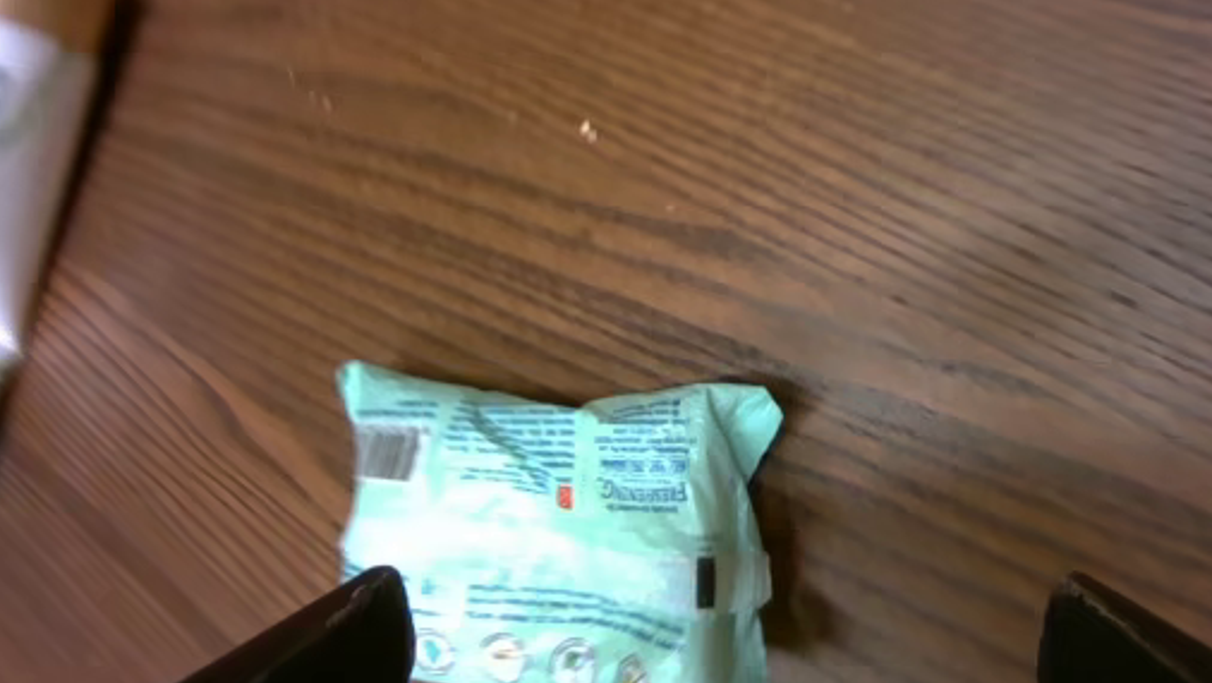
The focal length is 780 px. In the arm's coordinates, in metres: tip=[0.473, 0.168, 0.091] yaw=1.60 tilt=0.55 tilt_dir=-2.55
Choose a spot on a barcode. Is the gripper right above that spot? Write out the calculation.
Barcode: pixel (384, 442)
Going straight down, the gripper lands at: (849, 485)
Gap right in the image ≈ -0.109 m
Gap up in the image ≈ 0.009 m
Image right, in the arm's axes = (cos(yaw), sin(yaw)) = (cos(1.60), sin(1.60)) = (-0.029, 1.000)
Image up, in the arm's axes = (-sin(yaw), cos(yaw)) = (-1.000, -0.029)
Move = gap right × image right + gap up × image up = -0.109 × (-0.029, 1.000) + 0.009 × (-1.000, -0.029) = (-0.006, -0.109) m
Target = tip + move = (0.473, 0.168) + (-0.006, -0.109) = (0.467, 0.059) m
Distance to move = √((-0.006)² + (-0.109)²) = 0.109 m
Lined up (within 0.02 m)? 0.109 ≥ 0.02, so no
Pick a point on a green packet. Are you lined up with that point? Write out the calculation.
Green packet: pixel (554, 518)
Going straight down, the gripper lands at: (849, 485)
Gap right in the image ≈ -0.061 m
Gap up in the image ≈ -0.006 m
Image right, in the arm's axes = (cos(yaw), sin(yaw)) = (cos(1.60), sin(1.60)) = (-0.029, 1.000)
Image up, in the arm's axes = (-sin(yaw), cos(yaw)) = (-1.000, -0.029)
Move = gap right × image right + gap up × image up = -0.061 × (-0.029, 1.000) + (-0.006) × (-1.000, -0.029) = (0.008, -0.061) m
Target = tip + move = (0.473, 0.168) + (0.008, -0.061) = (0.481, 0.107) m
Distance to move = √(0.008² + (-0.061)²) = 0.062 m
Lined up (within 0.02 m)? 0.062 ≥ 0.02, so no
